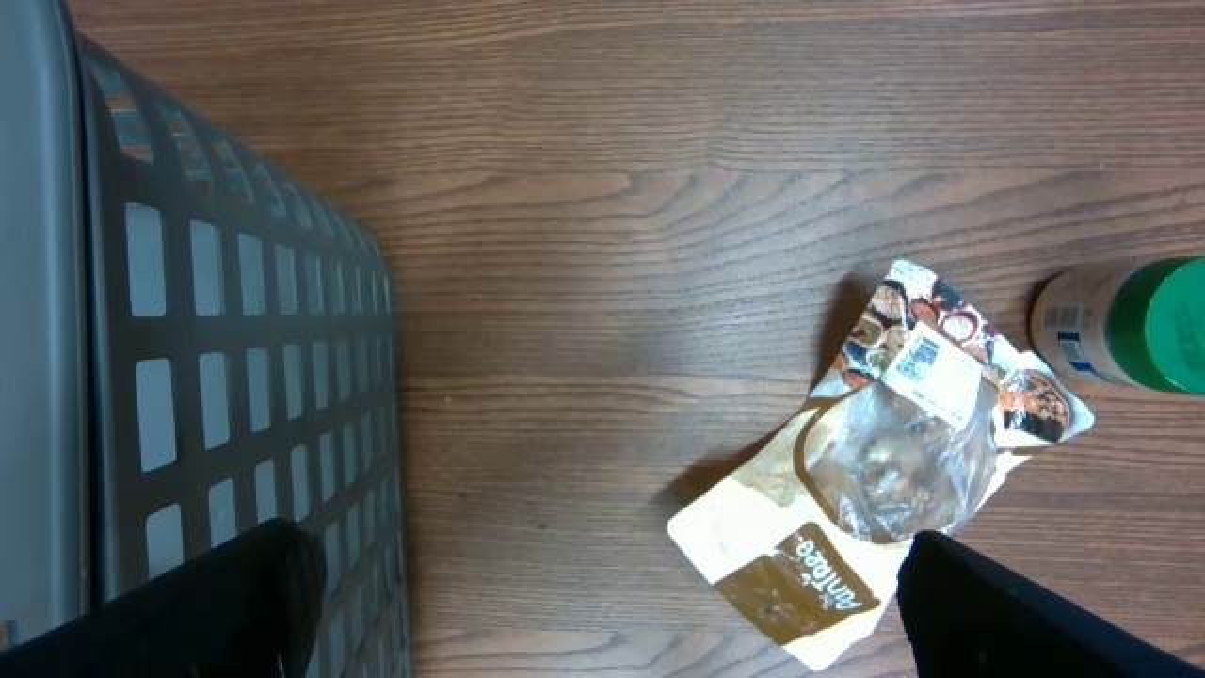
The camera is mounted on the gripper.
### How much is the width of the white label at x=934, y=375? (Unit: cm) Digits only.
4.9

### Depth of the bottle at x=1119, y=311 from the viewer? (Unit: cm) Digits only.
29.2

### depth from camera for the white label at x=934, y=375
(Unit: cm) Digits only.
31.9

